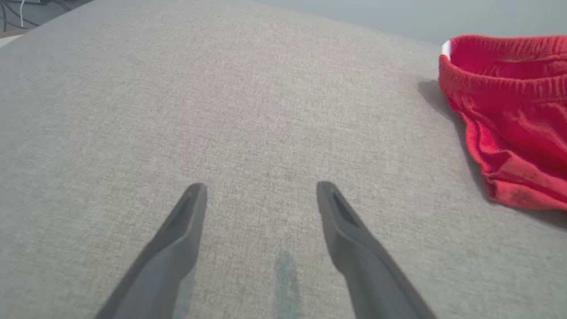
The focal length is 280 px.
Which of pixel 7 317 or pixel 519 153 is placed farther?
pixel 519 153

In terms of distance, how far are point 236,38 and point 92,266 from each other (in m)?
0.229

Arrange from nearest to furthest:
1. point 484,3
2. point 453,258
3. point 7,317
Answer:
point 7,317 < point 453,258 < point 484,3

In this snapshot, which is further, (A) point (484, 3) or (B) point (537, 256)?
(A) point (484, 3)

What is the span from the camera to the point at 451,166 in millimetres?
197

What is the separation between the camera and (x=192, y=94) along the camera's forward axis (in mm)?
200

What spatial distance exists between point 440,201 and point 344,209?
0.383ft

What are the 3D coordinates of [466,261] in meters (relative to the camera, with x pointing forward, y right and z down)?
(0.156, 0.098, 0.055)

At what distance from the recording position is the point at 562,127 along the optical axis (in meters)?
0.181

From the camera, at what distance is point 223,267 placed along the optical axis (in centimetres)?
13.1

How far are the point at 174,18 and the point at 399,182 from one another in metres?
0.269

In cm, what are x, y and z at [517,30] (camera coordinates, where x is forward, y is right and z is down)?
(60.7, 50.6, -28.0)

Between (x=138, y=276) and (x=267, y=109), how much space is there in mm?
151

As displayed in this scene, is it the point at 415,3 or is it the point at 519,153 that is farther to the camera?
the point at 415,3

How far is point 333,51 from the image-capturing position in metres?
0.285

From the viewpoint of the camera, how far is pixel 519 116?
19.7 cm

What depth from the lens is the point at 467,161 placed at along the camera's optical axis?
20.3 cm

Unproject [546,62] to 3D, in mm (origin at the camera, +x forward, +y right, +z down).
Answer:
(196, 183, -68)

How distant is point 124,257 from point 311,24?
31.5 cm

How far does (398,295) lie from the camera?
0.208 feet

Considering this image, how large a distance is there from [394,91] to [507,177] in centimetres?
10.8

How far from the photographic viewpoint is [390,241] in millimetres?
154

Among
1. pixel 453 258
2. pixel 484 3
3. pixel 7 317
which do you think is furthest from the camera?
pixel 484 3
